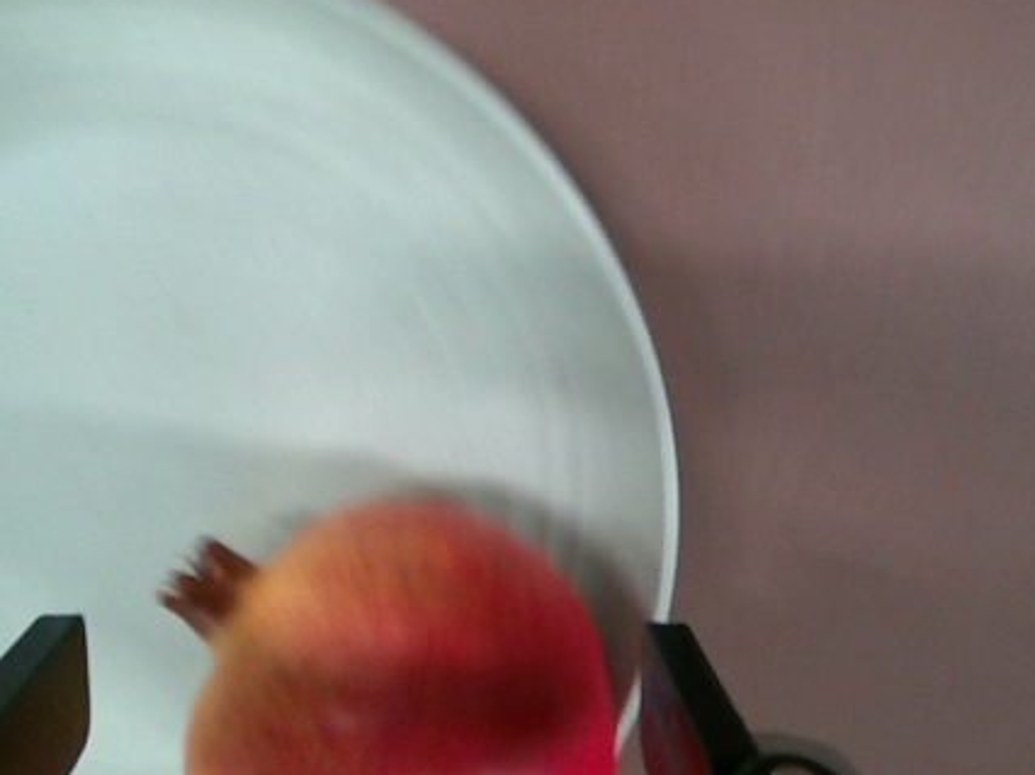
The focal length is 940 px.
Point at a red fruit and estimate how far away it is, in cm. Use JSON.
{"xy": [406, 710], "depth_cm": 15.8}
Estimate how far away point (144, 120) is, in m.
0.194
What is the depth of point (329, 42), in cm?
18.2
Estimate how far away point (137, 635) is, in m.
0.214
